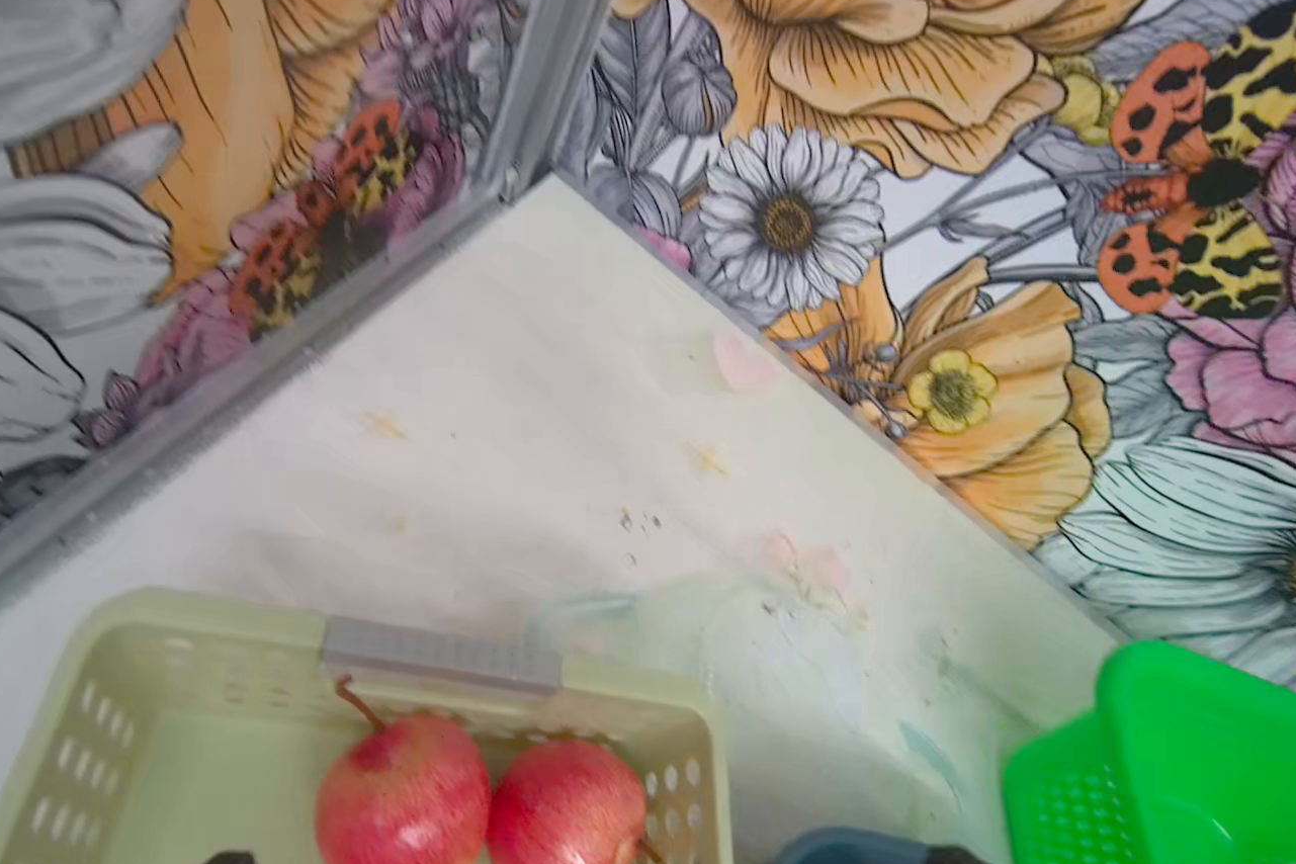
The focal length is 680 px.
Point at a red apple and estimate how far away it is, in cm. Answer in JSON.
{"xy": [406, 794], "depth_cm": 23.0}
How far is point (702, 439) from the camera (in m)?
0.45
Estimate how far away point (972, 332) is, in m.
0.47
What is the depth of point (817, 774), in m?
0.36
